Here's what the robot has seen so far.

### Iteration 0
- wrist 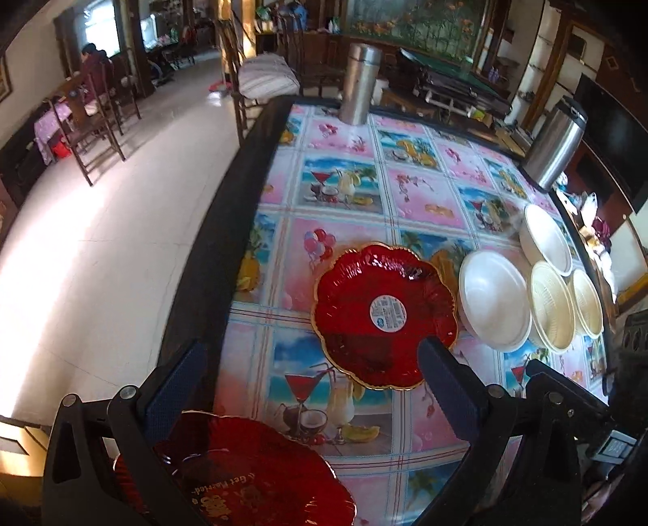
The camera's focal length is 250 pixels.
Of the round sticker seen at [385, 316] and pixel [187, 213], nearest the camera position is the round sticker seen at [385, 316].
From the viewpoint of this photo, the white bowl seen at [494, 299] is 0.276 m away.

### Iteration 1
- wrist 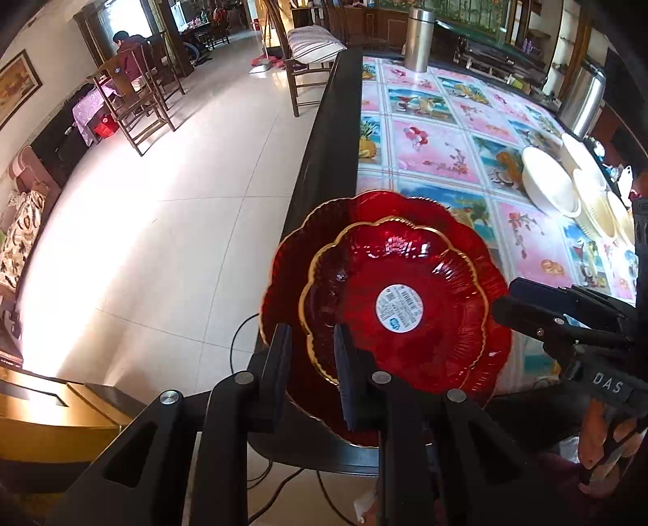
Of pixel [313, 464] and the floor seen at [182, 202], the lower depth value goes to pixel [313, 464].

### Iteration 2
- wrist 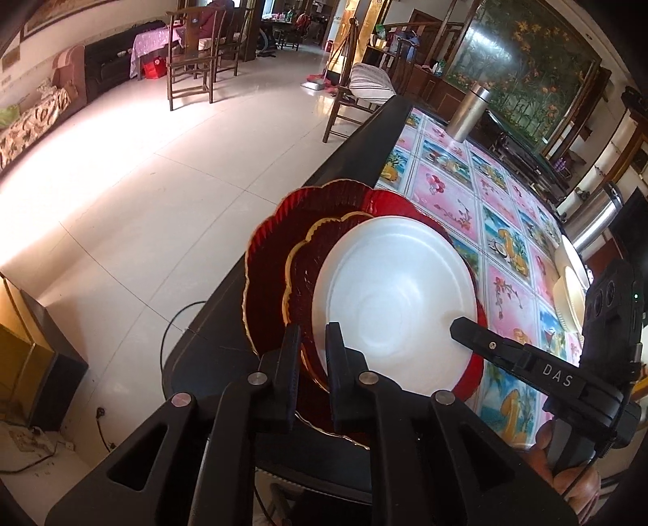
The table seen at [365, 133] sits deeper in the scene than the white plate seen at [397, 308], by 0.220 m.
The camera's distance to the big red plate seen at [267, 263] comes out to 0.145 m.
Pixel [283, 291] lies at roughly 0.148 m from the camera.
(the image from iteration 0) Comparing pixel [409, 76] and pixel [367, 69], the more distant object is pixel [409, 76].
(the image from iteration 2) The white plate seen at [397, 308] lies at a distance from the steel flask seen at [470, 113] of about 0.635 m.

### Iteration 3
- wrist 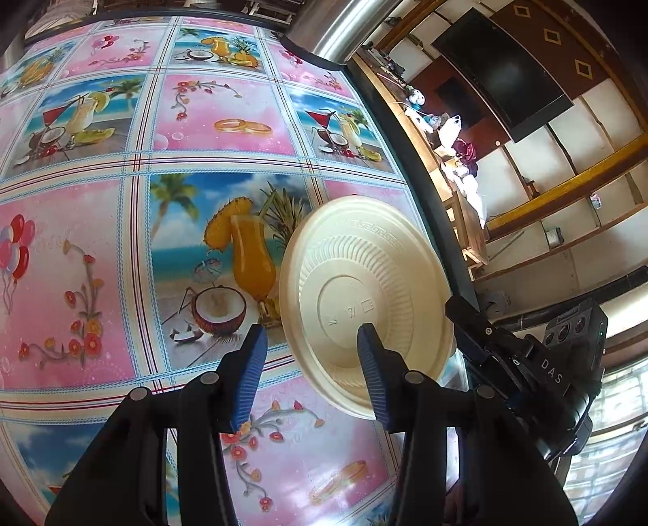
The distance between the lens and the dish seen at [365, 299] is 0.196 m.
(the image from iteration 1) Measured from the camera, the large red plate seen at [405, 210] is 0.205 m away.
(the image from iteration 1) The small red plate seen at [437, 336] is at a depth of 0.185 m.
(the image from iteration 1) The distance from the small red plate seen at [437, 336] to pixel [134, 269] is 1.492 m.
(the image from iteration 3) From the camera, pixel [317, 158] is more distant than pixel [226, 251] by 0.071 m.
